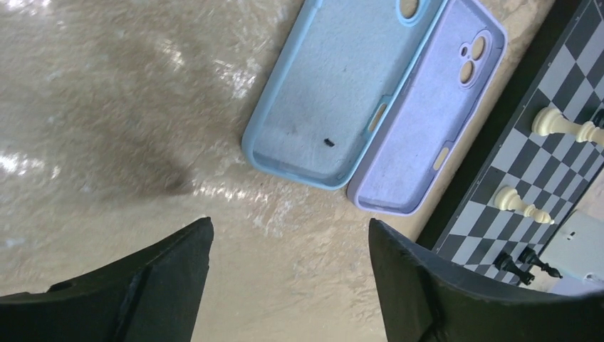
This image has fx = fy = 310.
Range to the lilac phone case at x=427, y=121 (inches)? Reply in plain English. I'd say 8.7 in.
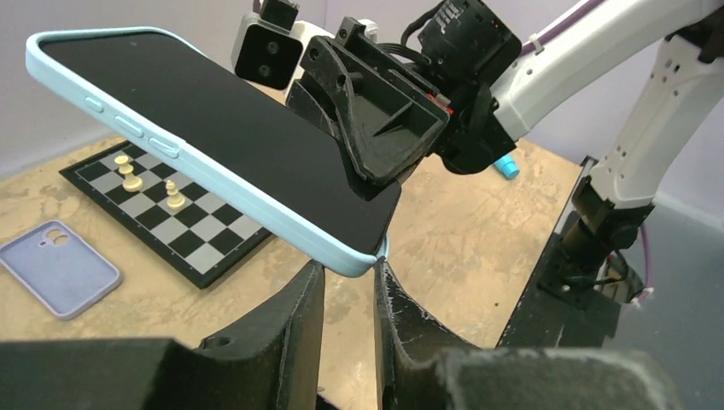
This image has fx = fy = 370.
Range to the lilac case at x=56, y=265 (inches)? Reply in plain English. I'd say 18.0 in.
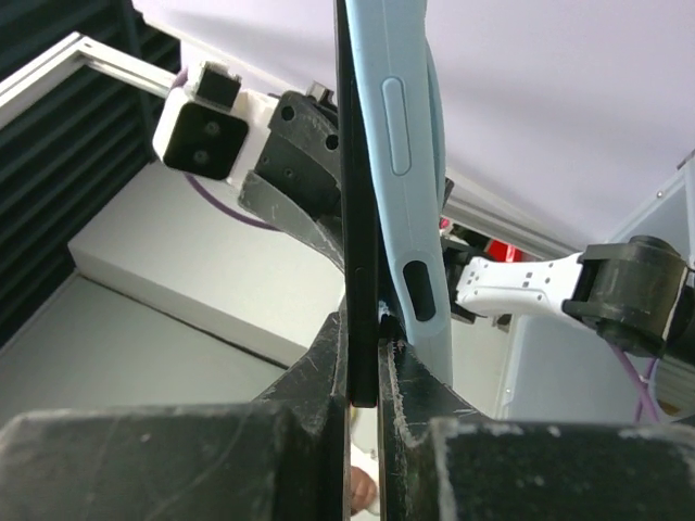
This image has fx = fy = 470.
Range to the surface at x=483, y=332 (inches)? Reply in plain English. I'd say 119.5 in.
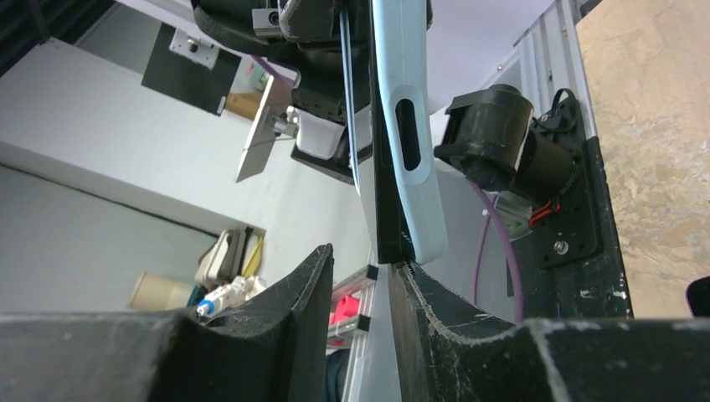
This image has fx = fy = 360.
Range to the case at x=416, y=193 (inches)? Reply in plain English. I'd say 4.1 in.
